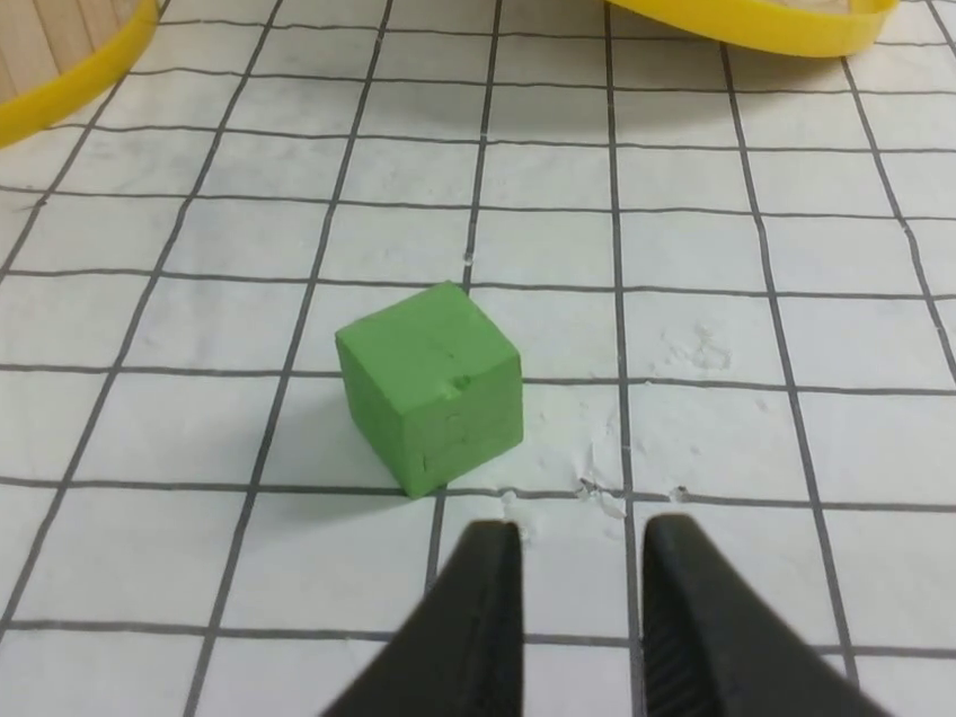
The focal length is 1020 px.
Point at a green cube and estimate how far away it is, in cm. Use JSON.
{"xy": [433, 387], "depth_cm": 24.3}
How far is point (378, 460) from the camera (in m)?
0.272
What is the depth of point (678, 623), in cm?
9.2
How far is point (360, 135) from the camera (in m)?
0.382
